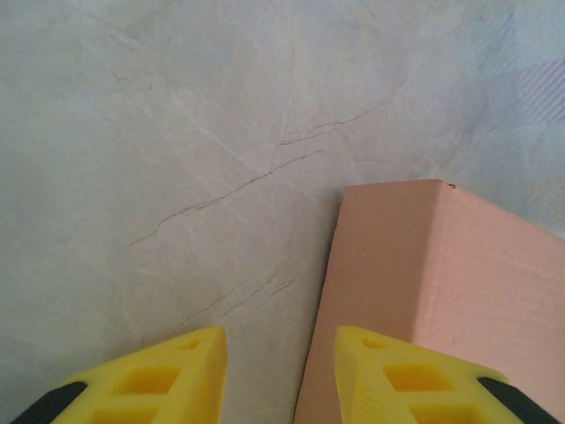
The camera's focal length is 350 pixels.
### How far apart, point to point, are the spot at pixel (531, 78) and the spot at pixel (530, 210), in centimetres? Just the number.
12

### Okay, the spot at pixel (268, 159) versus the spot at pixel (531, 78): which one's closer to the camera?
spot at pixel (268, 159)

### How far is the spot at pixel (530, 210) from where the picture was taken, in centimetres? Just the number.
32

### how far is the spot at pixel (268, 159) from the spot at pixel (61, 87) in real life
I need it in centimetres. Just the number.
6

